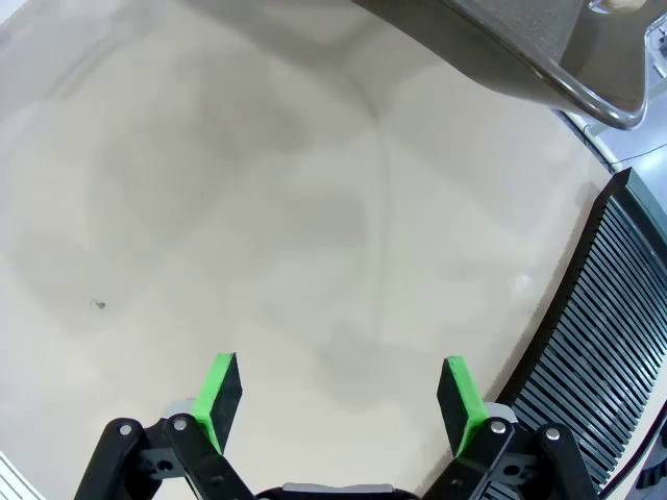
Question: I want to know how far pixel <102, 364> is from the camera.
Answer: 23.4 cm

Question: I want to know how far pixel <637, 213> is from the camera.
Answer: 29.0 cm

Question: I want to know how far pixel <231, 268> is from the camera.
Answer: 26.1 cm

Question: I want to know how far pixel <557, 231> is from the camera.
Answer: 30.9 cm

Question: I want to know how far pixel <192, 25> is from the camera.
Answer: 28.6 cm

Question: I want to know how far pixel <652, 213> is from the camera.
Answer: 28.5 cm

